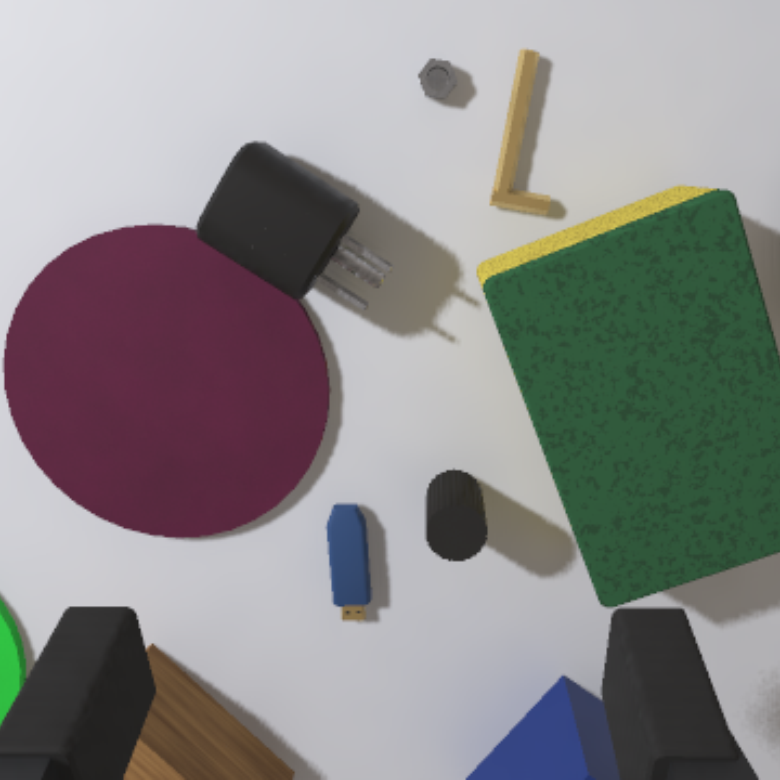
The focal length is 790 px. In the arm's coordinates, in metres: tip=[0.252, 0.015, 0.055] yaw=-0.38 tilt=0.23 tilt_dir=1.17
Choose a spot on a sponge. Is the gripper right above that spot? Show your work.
Sponge: pixel (657, 391)
Going straight down, the gripper lands at: (405, 396)
Error right in the image ~ 0.067 m
Error up in the image ~ 0.013 m
Image right, in the arm's axes = (cos(yaw), sin(yaw)) = (cos(-0.38), sin(-0.38)) = (0.929, -0.371)
Image up, in the arm's axes = (-sin(yaw), cos(yaw)) = (0.371, 0.929)
Move = error right * image right + error up * image up = 0.067 * (0.929, -0.371) + 0.013 * (0.371, 0.929) = (0.067, -0.013) m
New position = tip + move = (0.252, 0.015) + (0.067, -0.013) = (0.319, 0.002) m
Length of the move = sqrt(0.067**2 + (-0.013)**2) = 0.068 m
Lined up (within 0.02 m)? 0.068 >= 0.02, so no
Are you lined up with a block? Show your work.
Block: pixel (196, 735)
Going straight down, the gripper lands at: (405, 396)
Error right in the image ~ -0.071 m
Error up in the image ~ -0.111 m
Image right, in the arm's axes = (cos(yaw), sin(yaw)) = (cos(-0.38), sin(-0.38)) = (0.929, -0.371)
Image up, in the arm's axes = (-sin(yaw), cos(yaw)) = (0.371, 0.929)
Move = error right * image right + error up * image up = -0.071 * (0.929, -0.371) + (-0.111) * (0.371, 0.929) = (-0.107, -0.077) m
New position = tip + move = (0.252, 0.015) + (-0.107, -0.077) = (0.145, -0.062) m
Length of the move = sqrt((-0.107)**2 + (-0.077)**2) = 0.132 m
Lined up (within 0.02 m)? 0.132 >= 0.02, so no
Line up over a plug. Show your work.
Plug: pixel (349, 560)
Going straight down, the gripper lands at: (405, 396)
Error right in the image ~ -0.018 m
Error up in the image ~ -0.054 m
Image right, in the arm's axes = (cos(yaw), sin(yaw)) = (cos(-0.38), sin(-0.38)) = (0.929, -0.371)
Image up, in the arm's axes = (-sin(yaw), cos(yaw)) = (0.371, 0.929)
Move = error right * image right + error up * image up = -0.018 * (0.929, -0.371) + (-0.054) * (0.371, 0.929) = (-0.037, -0.043) m
New position = tip + move = (0.252, 0.015) + (-0.037, -0.043) = (0.215, -0.028) m
Length of the move = sqrt((-0.037)**2 + (-0.043)**2) = 0.057 m
Lined up already (within 0.02 m)? 0.057 >= 0.02, so no
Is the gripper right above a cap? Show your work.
Cap: pixel (456, 516)
Going straight down, the gripper lands at: (405, 396)
Error right in the image ~ 0.015 m
Error up in the image ~ -0.029 m
Image right, in the arm's axes = (cos(yaw), sin(yaw)) = (cos(-0.38), sin(-0.38)) = (0.929, -0.371)
Image up, in the arm's axes = (-sin(yaw), cos(yaw)) = (0.371, 0.929)
Move = error right * image right + error up * image up = 0.015 * (0.929, -0.371) + (-0.029) * (0.371, 0.929) = (0.003, -0.033) m
New position = tip + move = (0.252, 0.015) + (0.003, -0.033) = (0.255, -0.018) m
Length of the move = sqrt(0.003**2 + (-0.033)**2) = 0.033 m
Lined up (within 0.02 m)? 0.033 >= 0.02, so no
